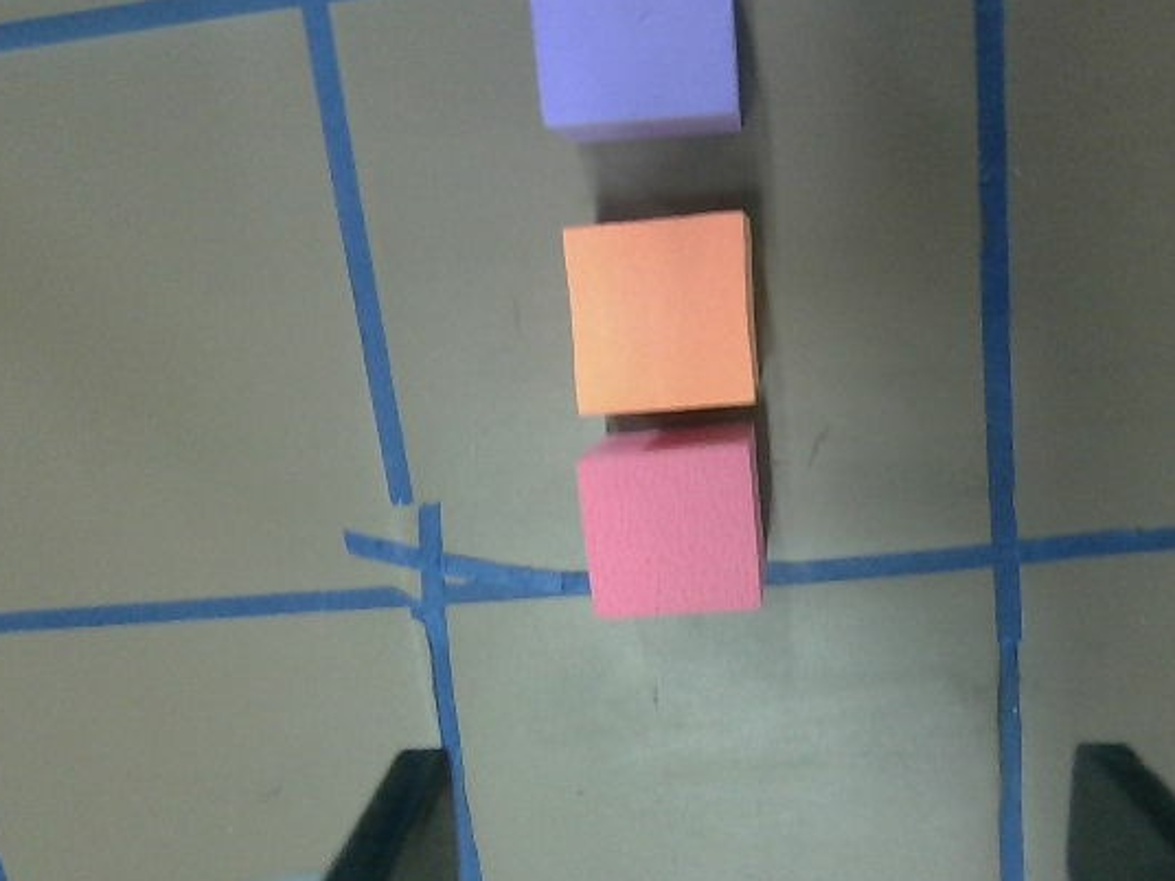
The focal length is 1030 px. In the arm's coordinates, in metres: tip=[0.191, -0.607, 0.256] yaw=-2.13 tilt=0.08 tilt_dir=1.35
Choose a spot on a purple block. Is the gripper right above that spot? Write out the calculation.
Purple block: at (634, 64)
Going straight down, the gripper lands at: (782, 467)
Gap right in the picture: about -0.044 m
Gap up in the picture: about 0.136 m
Picture right, in the arm's axes = (cos(yaw), sin(yaw)) = (cos(-2.13), sin(-2.13)) = (-0.531, -0.848)
Picture up, in the arm's axes = (-sin(yaw), cos(yaw)) = (0.848, -0.531)
Move = gap right * picture right + gap up * picture up = -0.044 * (-0.531, -0.848) + 0.136 * (0.848, -0.531) = (0.139, -0.035) m
Goal = tip + move = (0.191, -0.607) + (0.139, -0.035) = (0.330, -0.642) m
Distance to move = sqrt(0.139^2 + (-0.035)^2) = 0.143 m
Lined up (within 0.02 m)? 0.143 >= 0.02, so no
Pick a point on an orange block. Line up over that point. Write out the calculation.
Orange block: at (658, 288)
Going straight down, the gripper lands at: (782, 467)
Gap right in the picture: about -0.039 m
Gap up in the picture: about 0.070 m
Picture right, in the arm's axes = (cos(yaw), sin(yaw)) = (cos(-2.13), sin(-2.13)) = (-0.531, -0.848)
Picture up, in the arm's axes = (-sin(yaw), cos(yaw)) = (0.848, -0.531)
Move = gap right * picture right + gap up * picture up = -0.039 * (-0.531, -0.848) + 0.070 * (0.848, -0.531) = (0.080, -0.004) m
Goal = tip + move = (0.191, -0.607) + (0.080, -0.004) = (0.271, -0.611) m
Distance to move = sqrt(0.080^2 + (-0.004)^2) = 0.080 m
Lined up already (within 0.02 m)? 0.080 >= 0.02, so no
